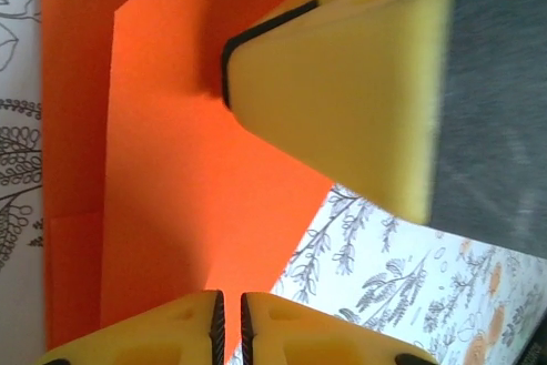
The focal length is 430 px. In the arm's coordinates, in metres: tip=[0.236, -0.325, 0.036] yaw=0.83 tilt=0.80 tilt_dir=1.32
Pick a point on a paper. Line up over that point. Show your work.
Paper: at (165, 163)
Spot straight below the gripper: (180, 284)
Error right in the image ≈ -0.005 m
Error up in the image ≈ 0.031 m
Image right, in the arm's axes = (cos(yaw), sin(yaw)) = (cos(0.83), sin(0.83)) = (0.675, 0.738)
Image up, in the arm's axes = (-sin(yaw), cos(yaw)) = (-0.738, 0.675)
Move = error right × image right + error up × image up = -0.005 × (0.675, 0.738) + 0.031 × (-0.738, 0.675) = (-0.026, 0.017) m
New position = tip + move = (0.236, -0.325) + (-0.026, 0.017) = (0.210, -0.308) m
Length of the move = √((-0.026)² + 0.017²) = 0.031 m
Already lined up (within 0.02 m)? 0.031 ≥ 0.02, so no
